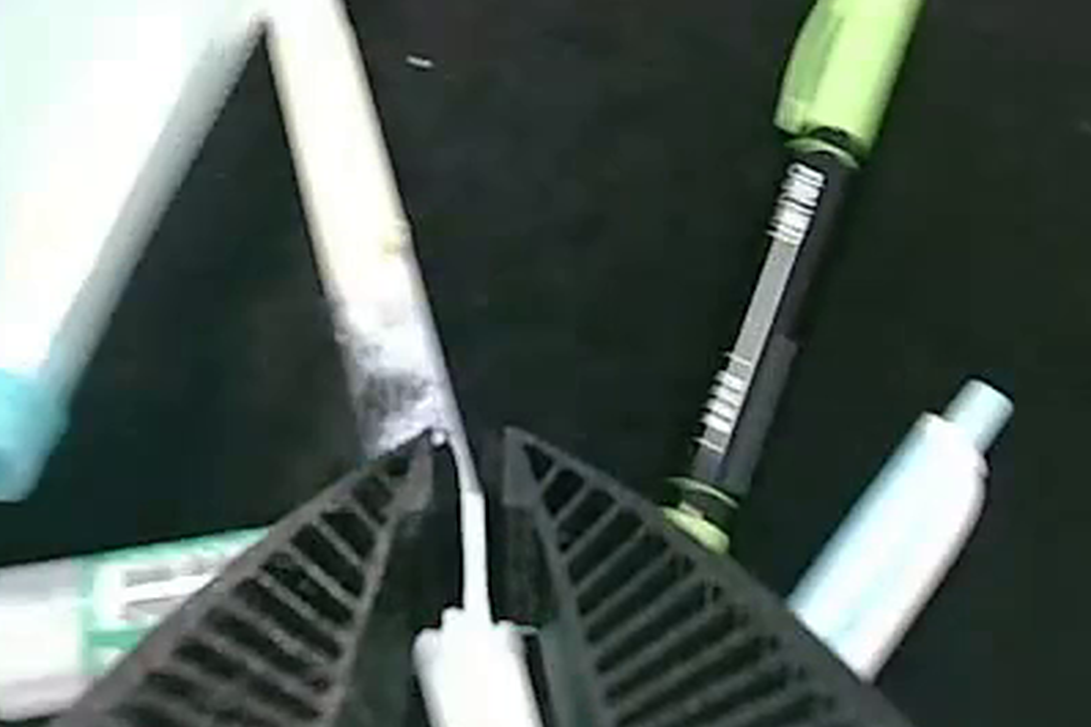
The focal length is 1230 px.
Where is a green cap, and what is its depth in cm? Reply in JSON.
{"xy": [840, 75], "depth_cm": 21.0}
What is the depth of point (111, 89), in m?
0.200
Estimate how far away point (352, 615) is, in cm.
10.6
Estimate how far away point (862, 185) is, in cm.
21.2
